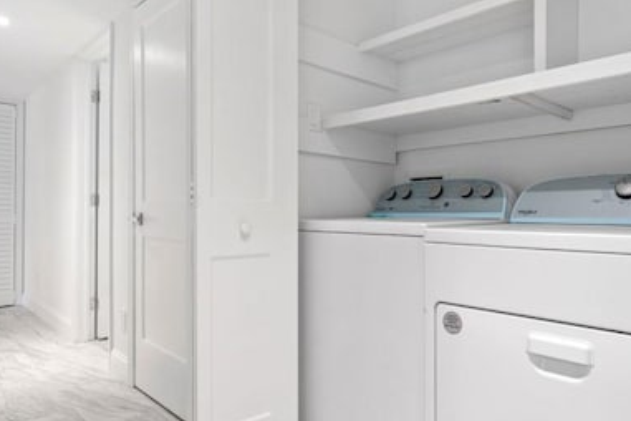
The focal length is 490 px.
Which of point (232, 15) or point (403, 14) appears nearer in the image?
point (232, 15)

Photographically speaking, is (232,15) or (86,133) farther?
(86,133)

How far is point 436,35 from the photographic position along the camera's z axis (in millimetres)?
1971

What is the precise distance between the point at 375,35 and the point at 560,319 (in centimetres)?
159

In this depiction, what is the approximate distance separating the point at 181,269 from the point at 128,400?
2.59 ft

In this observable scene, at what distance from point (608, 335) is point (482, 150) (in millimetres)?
1077

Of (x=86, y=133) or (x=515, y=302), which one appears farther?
(x=86, y=133)

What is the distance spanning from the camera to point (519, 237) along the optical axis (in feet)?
3.72

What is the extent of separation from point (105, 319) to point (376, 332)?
2.80m

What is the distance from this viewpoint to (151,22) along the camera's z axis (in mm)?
2625

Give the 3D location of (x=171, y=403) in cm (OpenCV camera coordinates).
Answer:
(-70, 95, 243)

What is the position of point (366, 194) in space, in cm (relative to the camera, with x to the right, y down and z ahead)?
(24, -7, 217)

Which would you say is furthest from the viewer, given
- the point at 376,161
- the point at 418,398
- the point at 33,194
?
the point at 33,194

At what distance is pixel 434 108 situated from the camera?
1.59m

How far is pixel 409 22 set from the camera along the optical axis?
2274 mm

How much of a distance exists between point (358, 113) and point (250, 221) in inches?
23.1

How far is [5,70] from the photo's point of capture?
13.4 ft

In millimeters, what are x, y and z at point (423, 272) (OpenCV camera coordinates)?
(319, 182, 1400)

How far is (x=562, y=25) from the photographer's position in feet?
5.18

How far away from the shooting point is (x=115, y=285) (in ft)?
10.5

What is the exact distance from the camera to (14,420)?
233 cm

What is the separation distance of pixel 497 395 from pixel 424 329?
271mm

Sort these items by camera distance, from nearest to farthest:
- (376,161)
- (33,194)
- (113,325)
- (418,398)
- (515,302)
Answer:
(515,302) → (418,398) → (376,161) → (113,325) → (33,194)
